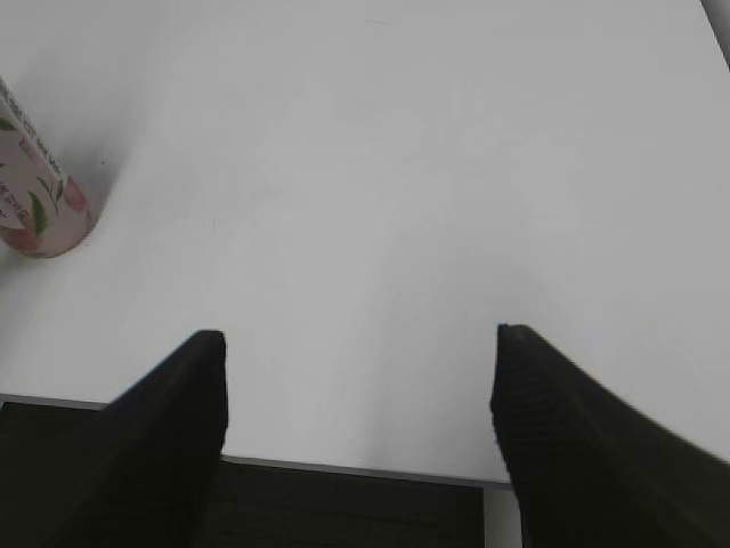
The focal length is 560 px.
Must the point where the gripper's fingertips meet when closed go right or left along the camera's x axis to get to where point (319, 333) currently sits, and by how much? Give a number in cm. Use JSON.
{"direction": "left", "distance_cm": 3.1}

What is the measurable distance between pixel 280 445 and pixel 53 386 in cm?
15.6

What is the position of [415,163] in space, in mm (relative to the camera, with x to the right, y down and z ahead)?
(40, -74, 466)

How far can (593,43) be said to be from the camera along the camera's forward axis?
0.547 metres

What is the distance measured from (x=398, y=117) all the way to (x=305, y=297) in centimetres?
19.7

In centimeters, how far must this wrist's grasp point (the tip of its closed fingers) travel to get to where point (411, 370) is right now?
25.1

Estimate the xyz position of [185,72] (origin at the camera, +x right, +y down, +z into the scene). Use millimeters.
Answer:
(-175, -174, 542)

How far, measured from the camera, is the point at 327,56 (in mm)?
549

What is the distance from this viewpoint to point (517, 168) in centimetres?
46.1

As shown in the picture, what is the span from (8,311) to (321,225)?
22.9 centimetres

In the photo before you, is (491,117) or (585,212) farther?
(491,117)

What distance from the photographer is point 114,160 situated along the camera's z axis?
0.478m

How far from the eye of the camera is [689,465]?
7.0 cm

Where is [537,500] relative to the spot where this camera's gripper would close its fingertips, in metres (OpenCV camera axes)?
(0.031, 0.017, -0.023)

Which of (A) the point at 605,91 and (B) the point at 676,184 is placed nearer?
(B) the point at 676,184

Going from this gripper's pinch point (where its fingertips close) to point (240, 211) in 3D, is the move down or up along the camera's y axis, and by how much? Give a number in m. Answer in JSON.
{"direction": "up", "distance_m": 0.058}

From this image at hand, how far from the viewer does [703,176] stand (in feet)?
1.475

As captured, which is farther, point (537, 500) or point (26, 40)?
point (26, 40)

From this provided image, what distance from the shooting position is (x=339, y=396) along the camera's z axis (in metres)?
0.357

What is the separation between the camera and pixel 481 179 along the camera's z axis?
45.5cm

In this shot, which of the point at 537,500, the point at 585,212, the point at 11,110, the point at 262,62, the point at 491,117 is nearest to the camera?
the point at 537,500

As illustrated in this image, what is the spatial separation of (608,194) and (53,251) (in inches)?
16.72

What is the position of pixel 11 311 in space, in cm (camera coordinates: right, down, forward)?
(-25.1, 4.1, 39.8)

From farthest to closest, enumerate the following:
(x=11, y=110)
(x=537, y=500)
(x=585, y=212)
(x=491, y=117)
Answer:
(x=491, y=117)
(x=585, y=212)
(x=11, y=110)
(x=537, y=500)

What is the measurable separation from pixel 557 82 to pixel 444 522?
88.4 cm

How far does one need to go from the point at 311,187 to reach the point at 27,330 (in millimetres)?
227

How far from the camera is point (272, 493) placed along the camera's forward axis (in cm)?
113.2
